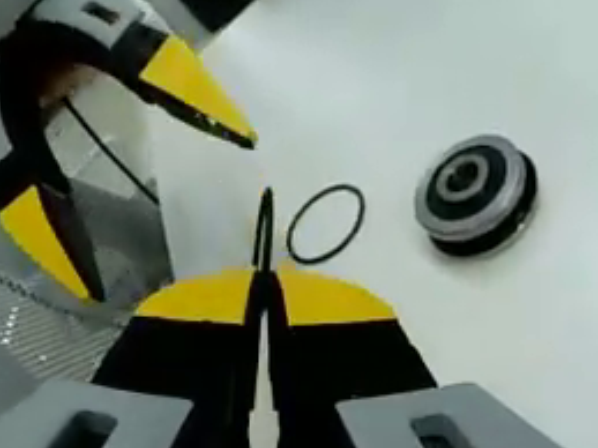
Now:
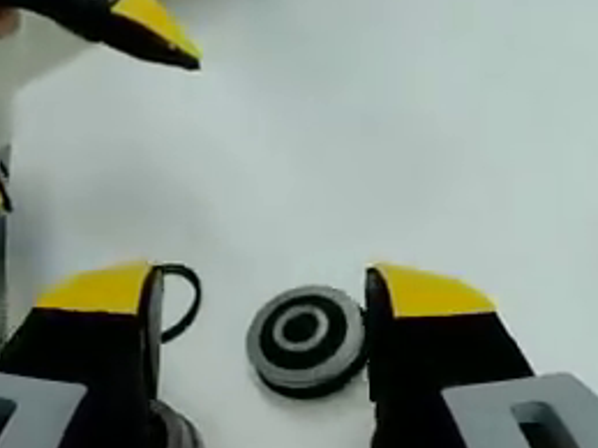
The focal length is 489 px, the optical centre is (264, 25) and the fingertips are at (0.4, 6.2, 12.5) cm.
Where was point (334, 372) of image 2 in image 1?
[504, 208]
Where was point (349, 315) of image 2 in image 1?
[508, 157]
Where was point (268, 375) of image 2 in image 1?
[441, 234]
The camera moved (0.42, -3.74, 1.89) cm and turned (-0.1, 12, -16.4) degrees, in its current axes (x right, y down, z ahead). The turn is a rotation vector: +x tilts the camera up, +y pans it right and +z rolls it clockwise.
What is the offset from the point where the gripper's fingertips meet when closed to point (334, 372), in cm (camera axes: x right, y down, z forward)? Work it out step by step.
In image 1: (504, 208)
Lens distortion: too large to triangulate
Depth by eye ≈ 12.6 cm
Right of the camera ≈ 2.3 cm
Down from the camera ≈ 11.0 cm
Offset = (right, down, depth) - fingertips = (2.3, 11.0, 12.6) - (0.4, 6.2, 12.5) = (1.9, 4.8, 0.1) cm
Between the fingers? no
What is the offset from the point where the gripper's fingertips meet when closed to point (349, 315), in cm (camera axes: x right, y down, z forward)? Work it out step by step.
In image 1: (508, 157)
Lens distortion: too large to triangulate
Depth by eye ≈ 14.2 cm
Right of the camera ≈ 2.9 cm
Down from the camera ≈ 9.7 cm
Offset = (right, down, depth) - fingertips = (2.9, 9.7, 14.2) - (0.4, 6.2, 12.5) = (2.5, 3.5, 1.7) cm
Between the fingers? no
